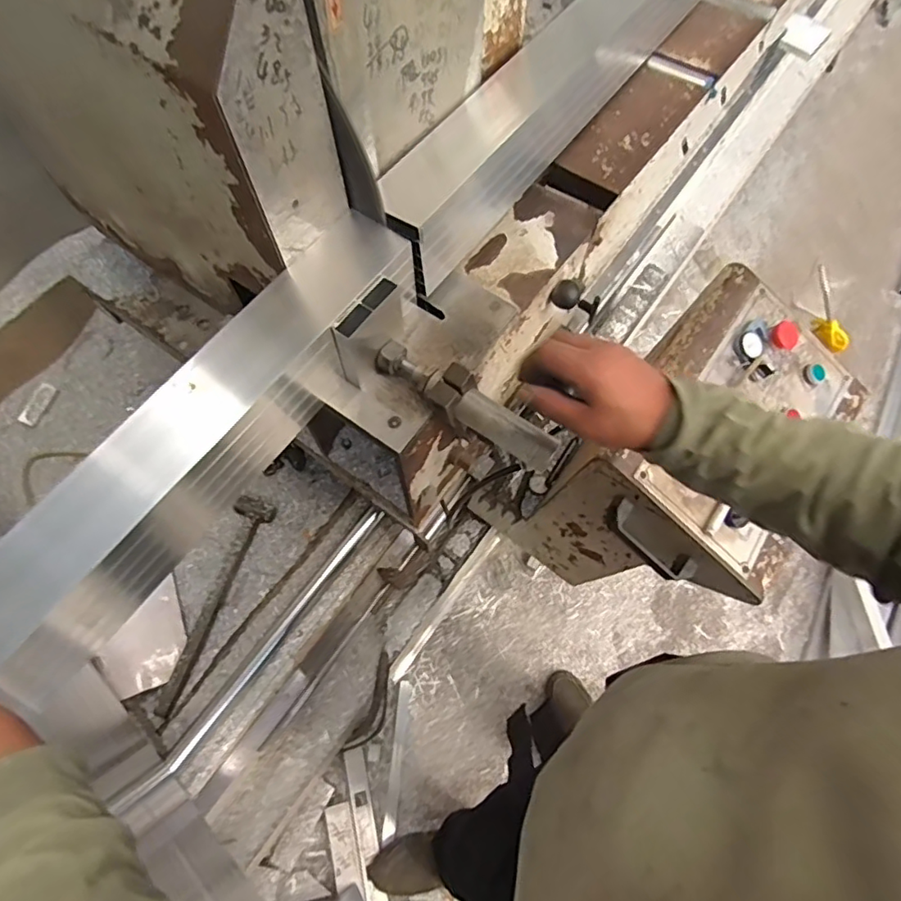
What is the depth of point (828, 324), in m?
0.781
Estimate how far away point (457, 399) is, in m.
0.552
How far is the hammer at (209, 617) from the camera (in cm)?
94.6
